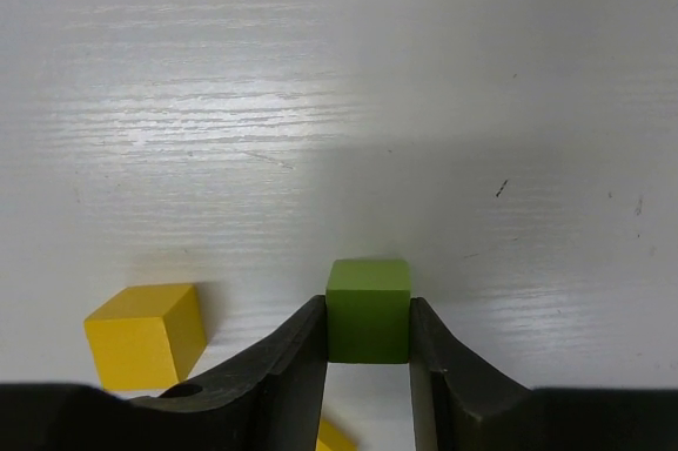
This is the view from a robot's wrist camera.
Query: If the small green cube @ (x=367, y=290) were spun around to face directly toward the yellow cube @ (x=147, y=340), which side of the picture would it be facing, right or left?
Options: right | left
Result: left
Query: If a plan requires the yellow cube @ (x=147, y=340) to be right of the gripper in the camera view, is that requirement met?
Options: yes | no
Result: no
